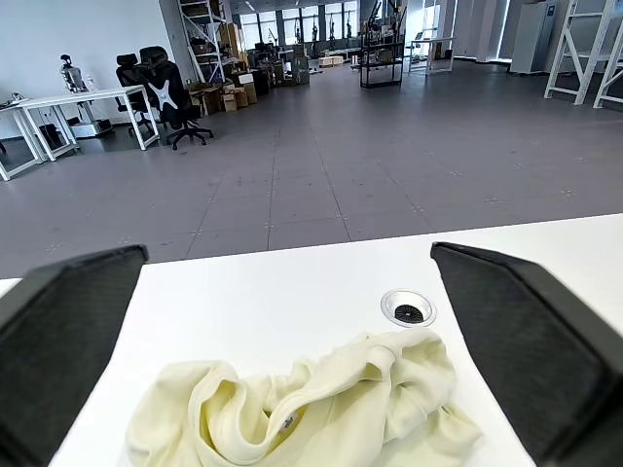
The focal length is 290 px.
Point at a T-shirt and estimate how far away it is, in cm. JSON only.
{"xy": [311, 410], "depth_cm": 26.6}
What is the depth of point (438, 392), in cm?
27.1
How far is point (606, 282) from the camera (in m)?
0.37
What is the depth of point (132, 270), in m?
0.09
